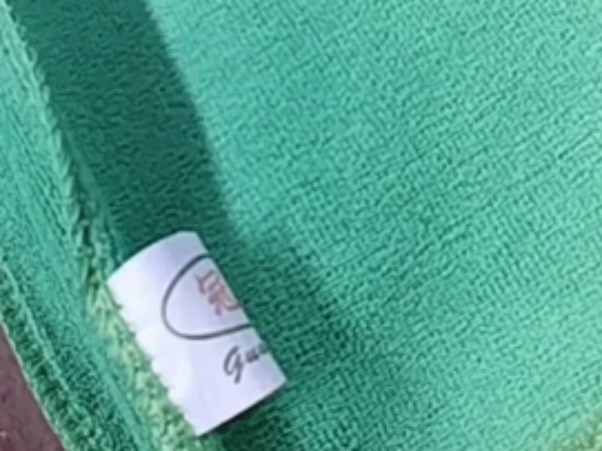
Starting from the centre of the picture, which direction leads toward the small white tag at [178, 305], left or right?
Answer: Left
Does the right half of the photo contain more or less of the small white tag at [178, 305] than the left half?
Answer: Less
